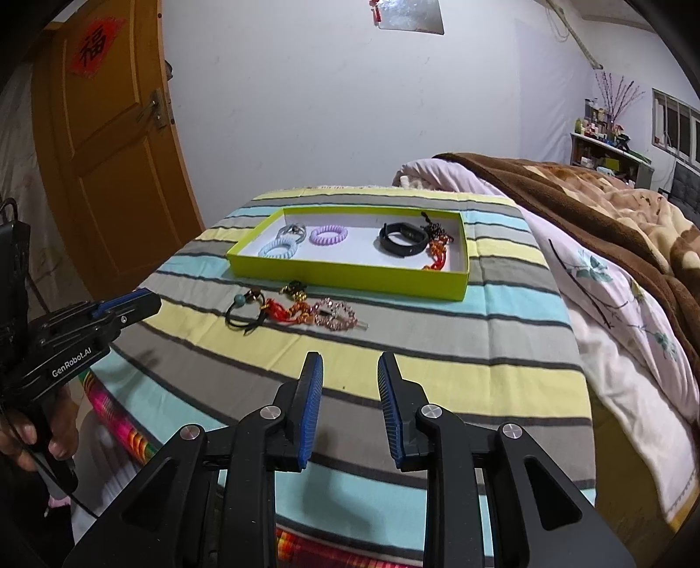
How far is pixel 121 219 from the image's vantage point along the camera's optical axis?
0.940m

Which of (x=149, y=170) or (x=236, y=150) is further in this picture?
(x=236, y=150)

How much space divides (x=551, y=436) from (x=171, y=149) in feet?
4.253

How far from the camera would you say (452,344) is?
212 millimetres

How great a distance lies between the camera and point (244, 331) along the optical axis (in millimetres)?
251

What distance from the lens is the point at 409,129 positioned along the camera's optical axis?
1.268 meters

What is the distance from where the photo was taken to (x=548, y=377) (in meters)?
0.165

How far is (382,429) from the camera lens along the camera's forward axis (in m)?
0.163

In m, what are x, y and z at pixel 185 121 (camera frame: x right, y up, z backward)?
(-0.857, 0.906, -1.006)

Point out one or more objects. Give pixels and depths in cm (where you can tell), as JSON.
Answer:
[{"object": "striped cloth", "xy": [437, 349], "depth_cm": 21.1}, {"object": "lime-green tray", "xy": [350, 274], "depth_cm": 27.0}, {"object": "teal bead", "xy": [239, 299], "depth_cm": 28.1}, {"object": "pink bead bracelet", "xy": [335, 314]}, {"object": "orange door", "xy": [113, 144]}]

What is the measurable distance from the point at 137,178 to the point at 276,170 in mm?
730

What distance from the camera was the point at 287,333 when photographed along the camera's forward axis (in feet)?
0.803

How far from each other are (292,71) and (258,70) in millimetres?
174

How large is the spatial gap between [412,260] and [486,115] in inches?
64.07

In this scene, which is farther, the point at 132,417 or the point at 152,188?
the point at 152,188

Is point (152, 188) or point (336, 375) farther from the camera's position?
point (152, 188)

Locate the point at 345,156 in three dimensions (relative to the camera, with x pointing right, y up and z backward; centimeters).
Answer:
(-1.3, 73.7, -131.3)

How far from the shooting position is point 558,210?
0.502 meters
